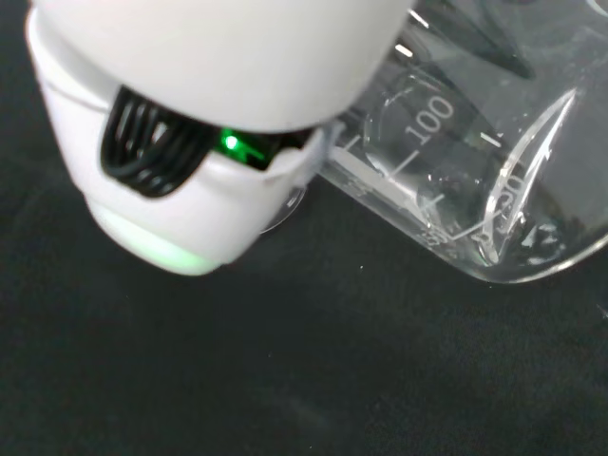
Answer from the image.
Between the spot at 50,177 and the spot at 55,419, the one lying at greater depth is the spot at 50,177.
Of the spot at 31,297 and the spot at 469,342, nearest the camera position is the spot at 469,342.
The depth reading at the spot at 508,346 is 8.0 inches.
